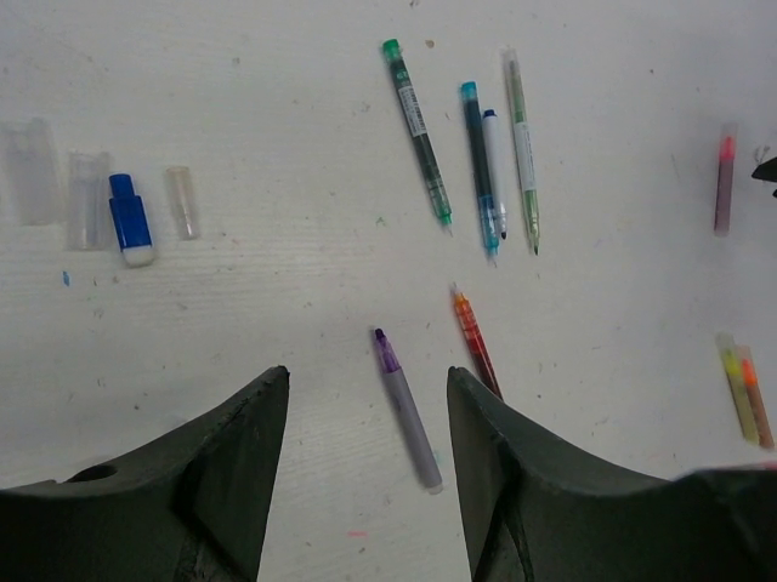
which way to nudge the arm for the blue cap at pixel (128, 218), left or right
left
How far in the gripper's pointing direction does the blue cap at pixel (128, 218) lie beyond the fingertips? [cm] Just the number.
8.2
